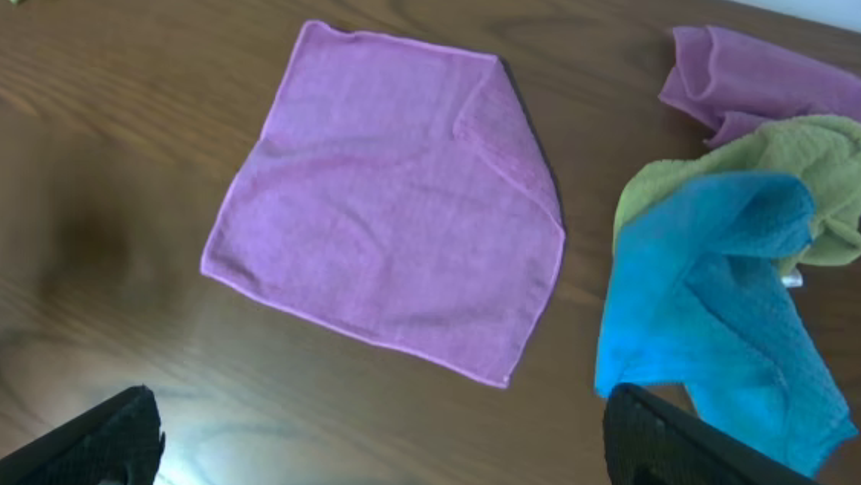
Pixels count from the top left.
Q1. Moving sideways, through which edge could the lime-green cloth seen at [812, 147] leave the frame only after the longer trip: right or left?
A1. Left

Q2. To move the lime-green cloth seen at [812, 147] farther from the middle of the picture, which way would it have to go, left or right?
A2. Right

